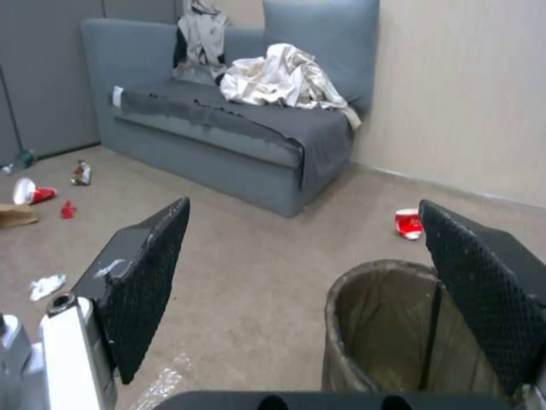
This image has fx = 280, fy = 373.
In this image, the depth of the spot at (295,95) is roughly 1.31 meters.
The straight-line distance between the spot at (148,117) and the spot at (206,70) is 0.56 meters.
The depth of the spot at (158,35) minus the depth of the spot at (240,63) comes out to 0.26 meters.
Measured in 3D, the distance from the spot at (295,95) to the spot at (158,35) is 1.02 meters.
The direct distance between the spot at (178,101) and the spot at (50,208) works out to 0.61 meters.
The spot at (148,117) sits 1.39 meters from the camera.
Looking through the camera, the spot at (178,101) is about 1.27 meters away.
